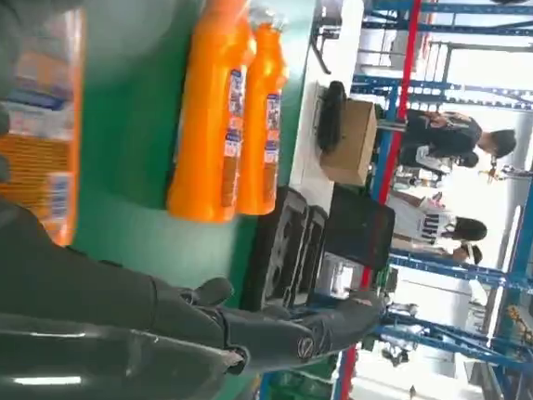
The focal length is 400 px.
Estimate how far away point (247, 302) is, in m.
0.736
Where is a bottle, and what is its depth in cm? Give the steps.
Position in the image: (201, 193)
Opposite edges: (183, 99), (242, 106)
Size in the image = √((242 - 183)² + (106 - 99)²) = 59 px
True size ≈ 6.7 cm
Depth = focal length · true size / size in the image = 400 · 6.7 / 59 = 45.4 cm
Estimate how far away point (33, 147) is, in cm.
23.8
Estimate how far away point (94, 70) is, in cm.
33.8
